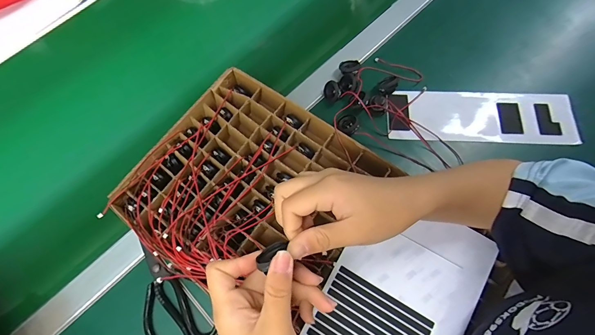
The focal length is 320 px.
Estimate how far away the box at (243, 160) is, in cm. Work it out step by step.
Endpoints: (167, 275), (323, 120)
Real span ≈ 28.4 cm
Span in pixels = √((323 - 167)² + (275 - 120)²) = 220 px
Depth = focal length × real span / span in pixels = 320 × 28.4 / 220 = 41.3 cm
